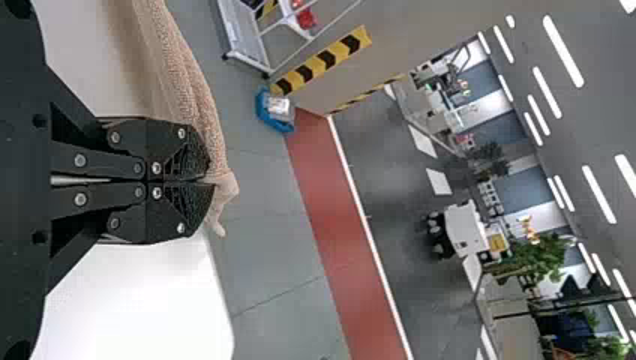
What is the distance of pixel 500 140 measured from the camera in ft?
42.19

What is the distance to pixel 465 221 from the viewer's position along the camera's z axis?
4.51 meters

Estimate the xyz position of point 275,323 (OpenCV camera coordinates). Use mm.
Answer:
(-232, 703, 1576)

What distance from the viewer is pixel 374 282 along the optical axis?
263.9 centimetres

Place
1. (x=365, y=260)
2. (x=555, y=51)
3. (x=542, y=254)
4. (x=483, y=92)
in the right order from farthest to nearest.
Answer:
(x=483, y=92)
(x=542, y=254)
(x=555, y=51)
(x=365, y=260)

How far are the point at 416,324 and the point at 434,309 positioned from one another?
708mm

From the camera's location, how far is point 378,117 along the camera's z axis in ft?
15.60

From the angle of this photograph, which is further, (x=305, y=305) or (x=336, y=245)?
(x=336, y=245)

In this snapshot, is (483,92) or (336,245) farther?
(483,92)

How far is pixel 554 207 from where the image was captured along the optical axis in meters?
12.32

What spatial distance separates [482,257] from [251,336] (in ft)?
24.80

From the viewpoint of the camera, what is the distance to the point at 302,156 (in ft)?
7.96

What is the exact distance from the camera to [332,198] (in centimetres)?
256.4

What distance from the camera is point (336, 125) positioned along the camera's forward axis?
127.39 inches

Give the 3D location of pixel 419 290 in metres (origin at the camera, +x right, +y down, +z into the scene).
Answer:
(1.029, 1.194, 3.470)

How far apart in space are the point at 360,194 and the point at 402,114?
3740mm

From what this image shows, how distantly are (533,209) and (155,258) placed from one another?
14889mm

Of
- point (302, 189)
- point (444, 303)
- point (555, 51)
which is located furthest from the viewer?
point (555, 51)

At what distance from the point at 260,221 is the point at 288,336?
60.1 centimetres

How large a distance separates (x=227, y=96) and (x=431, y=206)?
14.350ft

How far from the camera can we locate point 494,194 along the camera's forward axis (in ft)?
42.80

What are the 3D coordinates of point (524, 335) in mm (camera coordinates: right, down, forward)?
(5126, 3993, 8215)

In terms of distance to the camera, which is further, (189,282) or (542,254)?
(542,254)
